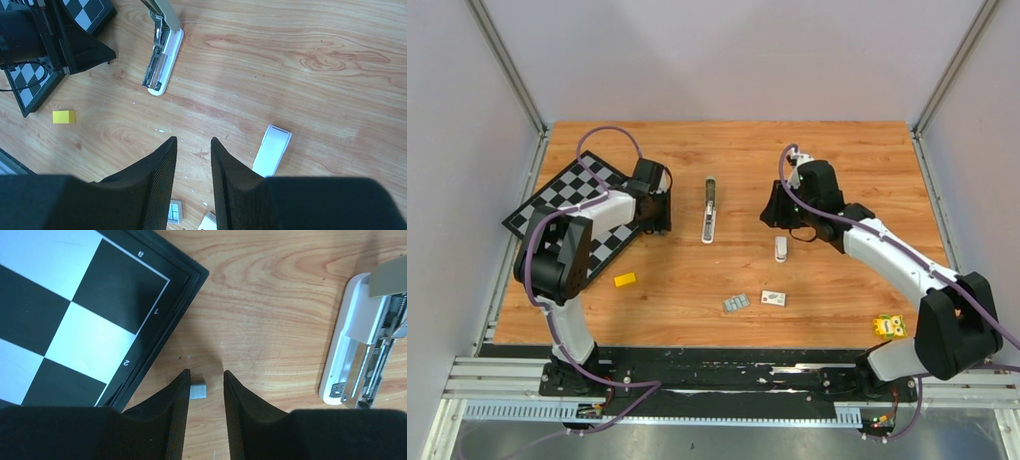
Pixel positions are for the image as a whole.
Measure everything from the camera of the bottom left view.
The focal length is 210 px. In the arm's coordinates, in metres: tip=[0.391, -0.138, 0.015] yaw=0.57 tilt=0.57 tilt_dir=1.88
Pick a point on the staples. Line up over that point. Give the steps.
Staples: pixel (198, 390)
Going straight down, the gripper lands at: (205, 369)
Error right in the picture ~ -0.006 m
Error up in the picture ~ -0.014 m
Picture right, in the arm's axes = (cos(yaw), sin(yaw)) = (cos(0.57), sin(0.57)) = (0.842, 0.540)
Picture up, in the arm's axes = (-sin(yaw), cos(yaw)) = (-0.540, 0.842)
Move = error right * picture right + error up * picture up = -0.006 * (0.842, 0.540) + (-0.014) * (-0.540, 0.842) = (0.003, -0.015) m
Target = tip + move = (0.391, -0.138) + (0.003, -0.015) = (0.394, -0.153) m
Distance to move = sqrt(0.003**2 + (-0.015)**2) = 0.015 m
Lined up before the move (within 0.02 m)? 0.015 < 0.02, so yes
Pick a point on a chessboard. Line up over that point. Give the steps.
Chessboard: pixel (57, 316)
Going straight down, the gripper lands at: (205, 369)
Error right in the picture ~ -0.080 m
Error up in the picture ~ 0.045 m
Picture right, in the arm's axes = (cos(yaw), sin(yaw)) = (cos(0.57), sin(0.57)) = (0.842, 0.540)
Picture up, in the arm's axes = (-sin(yaw), cos(yaw)) = (-0.540, 0.842)
Move = error right * picture right + error up * picture up = -0.080 * (0.842, 0.540) + 0.045 * (-0.540, 0.842) = (-0.092, -0.005) m
Target = tip + move = (0.391, -0.138) + (-0.092, -0.005) = (0.299, -0.143) m
Distance to move = sqrt((-0.092)**2 + (-0.005)**2) = 0.092 m
Lined up before the move (within 0.02 m)? 0.092 >= 0.02, so no
